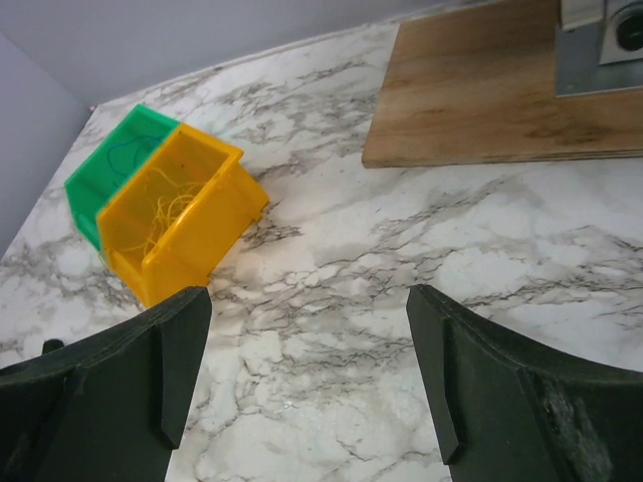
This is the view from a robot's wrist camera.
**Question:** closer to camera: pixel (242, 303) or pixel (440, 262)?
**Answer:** pixel (440, 262)

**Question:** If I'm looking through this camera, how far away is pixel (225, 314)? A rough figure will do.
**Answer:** 39 cm

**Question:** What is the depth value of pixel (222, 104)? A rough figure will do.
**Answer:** 59 cm

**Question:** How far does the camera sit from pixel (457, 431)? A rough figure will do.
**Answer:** 10 cm

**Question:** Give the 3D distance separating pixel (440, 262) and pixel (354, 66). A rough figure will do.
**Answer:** 31 cm

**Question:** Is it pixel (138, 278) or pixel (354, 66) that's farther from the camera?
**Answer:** pixel (354, 66)

